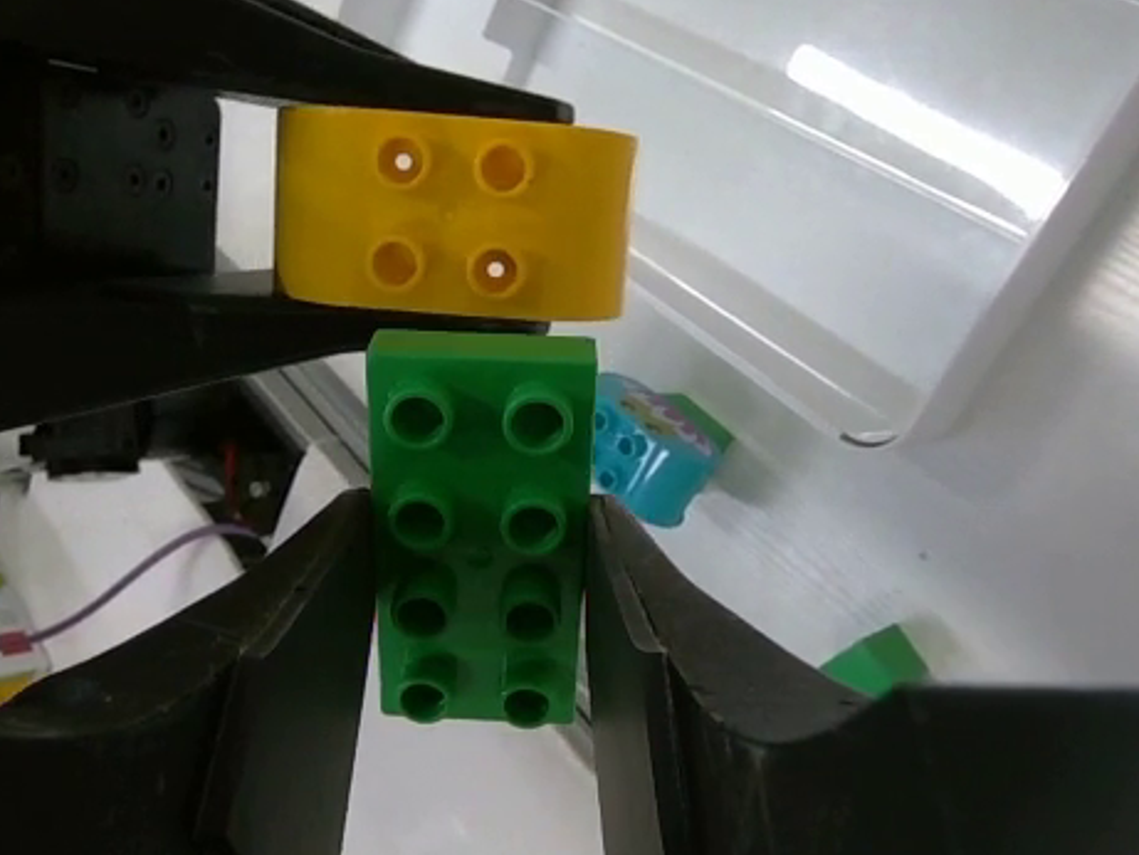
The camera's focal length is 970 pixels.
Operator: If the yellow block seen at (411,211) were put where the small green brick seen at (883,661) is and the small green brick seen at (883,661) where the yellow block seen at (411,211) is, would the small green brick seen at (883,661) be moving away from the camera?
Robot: no
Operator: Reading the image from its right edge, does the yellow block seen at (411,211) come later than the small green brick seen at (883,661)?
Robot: yes
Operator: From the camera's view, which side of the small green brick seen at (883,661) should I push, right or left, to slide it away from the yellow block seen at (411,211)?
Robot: left
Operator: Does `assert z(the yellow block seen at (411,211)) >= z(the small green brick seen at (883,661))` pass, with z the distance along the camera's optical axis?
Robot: no
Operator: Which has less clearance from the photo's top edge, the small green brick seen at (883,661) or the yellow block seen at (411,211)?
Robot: the yellow block
